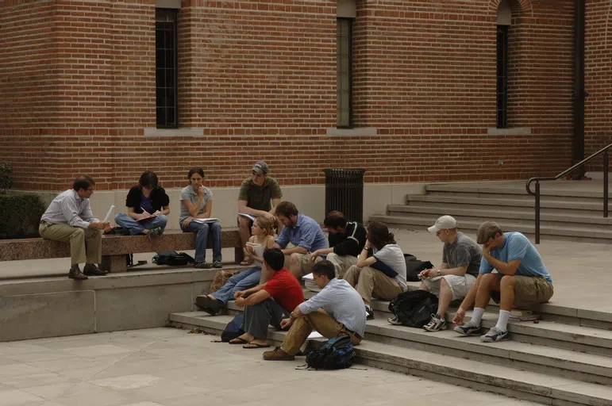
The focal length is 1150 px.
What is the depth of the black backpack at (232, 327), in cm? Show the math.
Opposite edges: (244, 316), (221, 340)
Physical span ≈ 38.5 cm
Apparent span = sqrt((244 - 221)^2 + (340 - 316)^2) = 33 px
Depth = focal length * physical span / apparent span = 1150 * 38.5 / 33 = 1341.7 cm
